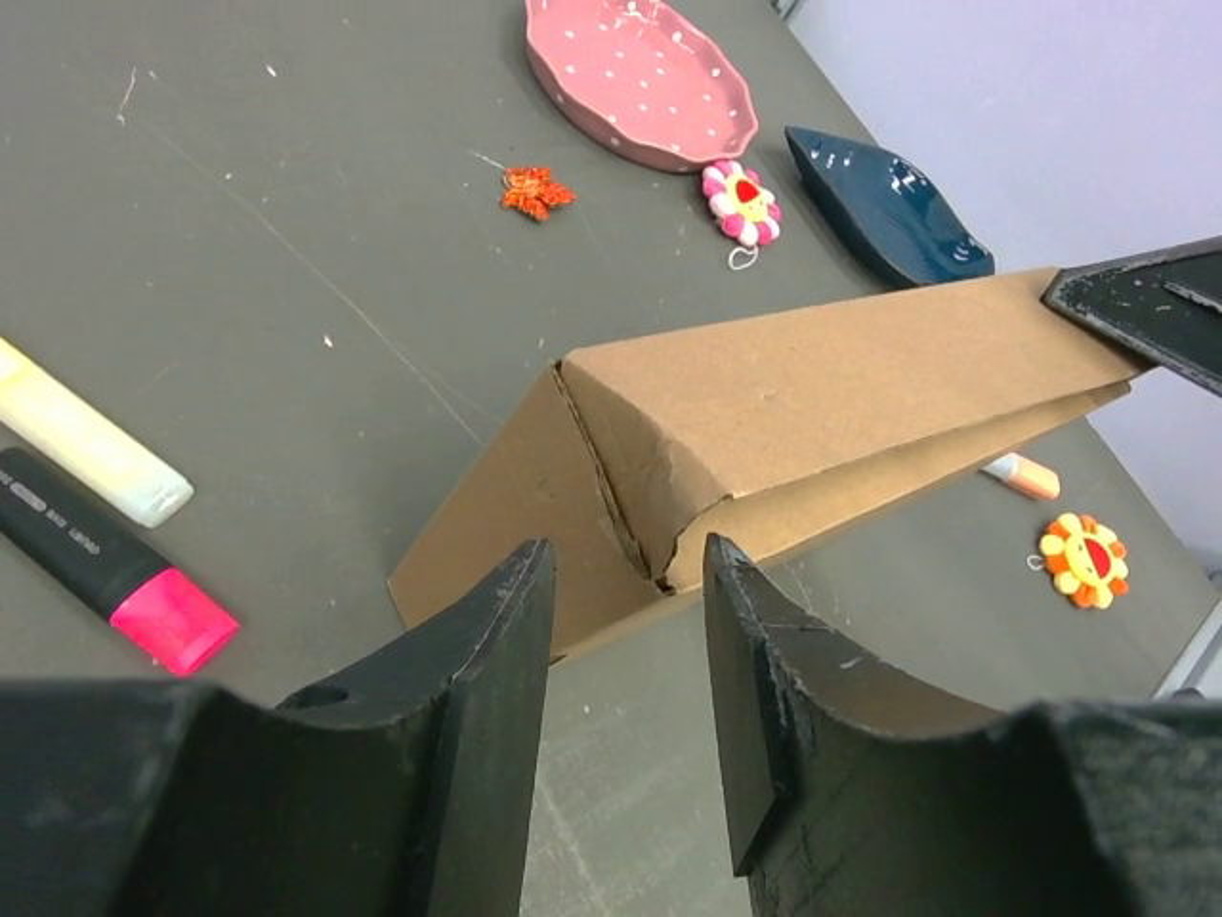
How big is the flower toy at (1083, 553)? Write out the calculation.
Physical size ≈ 6.7 cm
Edges: (1067, 514), (1106, 606)
Apparent size = √((1106 − 1067)² + (606 − 514)²) = 100 px
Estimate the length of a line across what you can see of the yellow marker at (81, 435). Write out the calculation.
Physical size ≈ 2.2 cm
Edges: (61, 462), (98, 414)
Apparent size = √((98 − 61)² + (462 − 414)²) = 61 px
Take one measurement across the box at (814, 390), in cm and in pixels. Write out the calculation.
Physical size ≈ 29.2 cm
Edges: (390, 588), (1047, 283)
Apparent size = √((1047 − 390)² + (588 − 283)²) = 724 px
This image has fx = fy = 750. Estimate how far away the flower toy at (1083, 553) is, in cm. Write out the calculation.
Distance = focal length × physical size ÷ apparent size = 750 × 6.7 ÷ 100 = 50.2 cm
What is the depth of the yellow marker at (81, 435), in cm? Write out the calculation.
Distance = focal length × physical size ÷ apparent size = 750 × 2.2 ÷ 61 = 27.0 cm
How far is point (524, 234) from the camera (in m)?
0.45
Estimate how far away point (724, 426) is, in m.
0.17
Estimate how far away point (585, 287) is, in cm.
45.2
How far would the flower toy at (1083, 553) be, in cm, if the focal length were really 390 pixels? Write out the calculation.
Distance = focal length × physical size ÷ apparent size = 390 × 6.7 ÷ 100 = 26.1 cm
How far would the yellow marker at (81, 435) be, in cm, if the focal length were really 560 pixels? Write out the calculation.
Distance = focal length × physical size ÷ apparent size = 560 × 2.2 ÷ 61 = 20.2 cm
